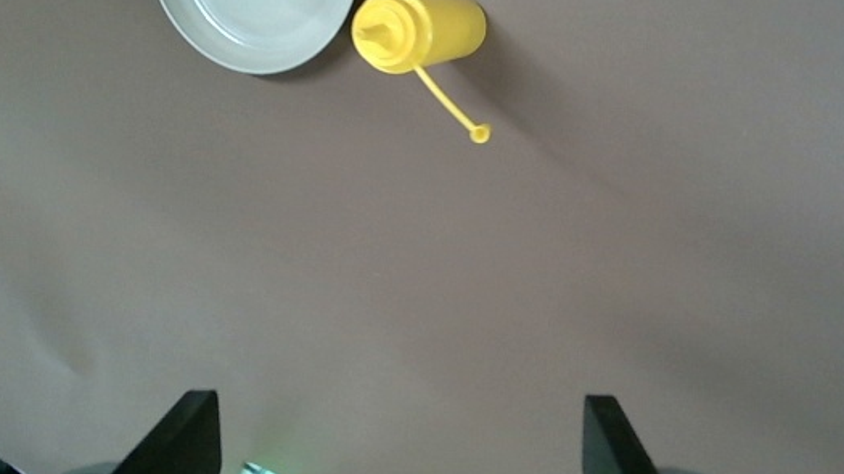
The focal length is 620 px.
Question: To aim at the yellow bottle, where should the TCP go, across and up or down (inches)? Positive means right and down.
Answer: [-0.4, -4.8]

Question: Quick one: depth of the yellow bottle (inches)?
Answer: 13.4

